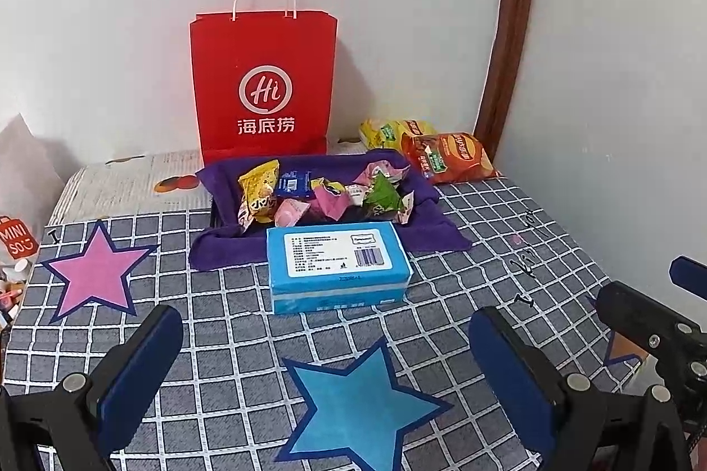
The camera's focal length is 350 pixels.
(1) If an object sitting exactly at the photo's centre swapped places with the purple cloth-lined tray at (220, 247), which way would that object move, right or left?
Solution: left
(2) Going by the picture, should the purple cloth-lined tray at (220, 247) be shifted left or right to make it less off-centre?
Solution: right
